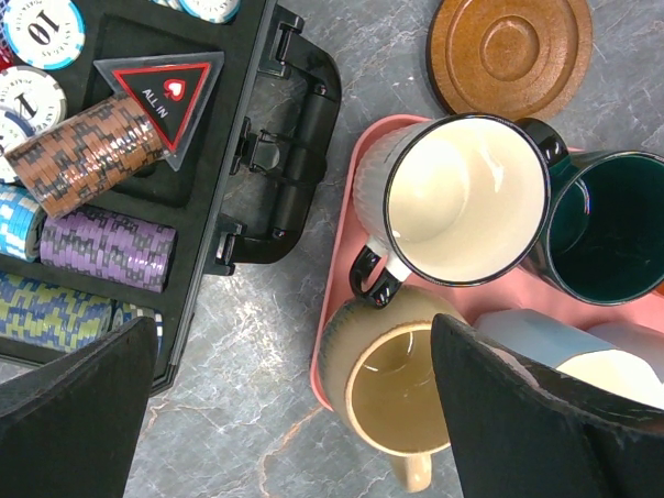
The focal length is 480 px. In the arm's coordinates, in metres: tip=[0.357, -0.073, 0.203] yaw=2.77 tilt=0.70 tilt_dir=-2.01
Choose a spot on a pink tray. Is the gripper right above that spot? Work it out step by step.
Pink tray: at (518, 290)
Spot straight below the gripper: (279, 245)
Offset right in the image ≈ 0.181 m
Offset up in the image ≈ -0.040 m
Image right, in the arm's axes = (cos(yaw), sin(yaw)) = (cos(2.77), sin(2.77)) = (-0.932, 0.363)
Image up, in the arm's axes = (-sin(yaw), cos(yaw)) = (-0.363, -0.932)
Move = offset right · image right + offset up · image up = 0.181 · (-0.932, 0.363) + (-0.040) · (-0.363, -0.932) = (-0.154, 0.103) m
Goal = tip + move = (0.357, -0.073) + (-0.154, 0.103) = (0.203, 0.030) m
Length of the move = √((-0.154)² + 0.103²) = 0.185 m
Lined up (within 0.02 m)? 0.185 ≥ 0.02, so no
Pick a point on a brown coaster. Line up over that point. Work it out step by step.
Brown coaster: at (508, 54)
Spot straight below the gripper: (279, 245)
Offset right in the image ≈ 0.155 m
Offset up in the image ≈ 0.125 m
Image right, in the arm's axes = (cos(yaw), sin(yaw)) = (cos(2.77), sin(2.77)) = (-0.932, 0.363)
Image up, in the arm's axes = (-sin(yaw), cos(yaw)) = (-0.363, -0.932)
Move = offset right · image right + offset up · image up = 0.155 · (-0.932, 0.363) + 0.125 · (-0.363, -0.932) = (-0.190, -0.060) m
Goal = tip + move = (0.357, -0.073) + (-0.190, -0.060) = (0.167, -0.133) m
Length of the move = √((-0.190)² + (-0.060)²) = 0.199 m
Lined up already (within 0.02 m)? 0.199 ≥ 0.02, so no
